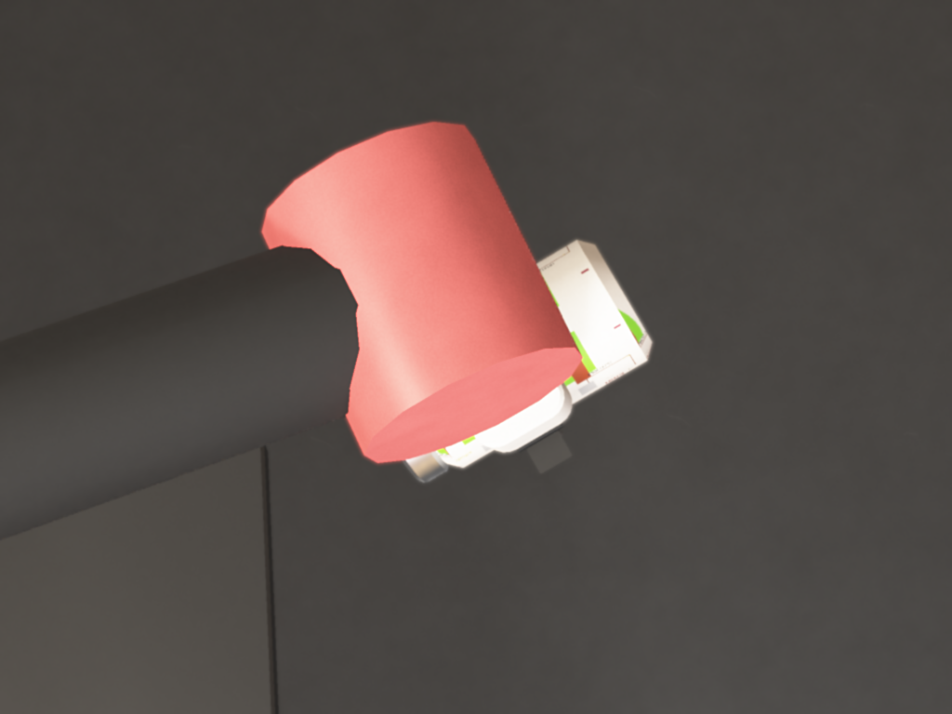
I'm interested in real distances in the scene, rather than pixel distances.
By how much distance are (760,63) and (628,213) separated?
20.2 centimetres

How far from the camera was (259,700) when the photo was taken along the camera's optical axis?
1100 millimetres

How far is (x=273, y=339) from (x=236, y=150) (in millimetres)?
1341

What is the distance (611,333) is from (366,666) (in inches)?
39.30

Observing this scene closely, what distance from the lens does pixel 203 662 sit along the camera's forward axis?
110.6 centimetres

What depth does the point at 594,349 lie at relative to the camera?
939 mm

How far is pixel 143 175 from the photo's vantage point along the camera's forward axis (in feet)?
6.612

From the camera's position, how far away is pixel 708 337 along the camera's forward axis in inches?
77.63

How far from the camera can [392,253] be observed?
2.326 ft

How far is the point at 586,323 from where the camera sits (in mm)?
936

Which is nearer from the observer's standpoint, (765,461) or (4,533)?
(4,533)

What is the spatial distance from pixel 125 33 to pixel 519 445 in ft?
4.146

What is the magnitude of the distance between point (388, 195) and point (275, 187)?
1312 mm

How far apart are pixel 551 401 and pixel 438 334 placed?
17.5 cm

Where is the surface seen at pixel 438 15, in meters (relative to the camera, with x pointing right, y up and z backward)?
(-0.037, 0.331, -2.065)

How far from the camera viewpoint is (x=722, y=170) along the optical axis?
2020 mm

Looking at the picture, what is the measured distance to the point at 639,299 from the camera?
1982 mm

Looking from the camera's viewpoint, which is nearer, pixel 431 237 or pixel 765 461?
pixel 431 237

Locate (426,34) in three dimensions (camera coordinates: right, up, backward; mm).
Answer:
(-48, 312, -2059)

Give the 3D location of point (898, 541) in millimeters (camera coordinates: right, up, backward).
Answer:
(380, -166, -1917)
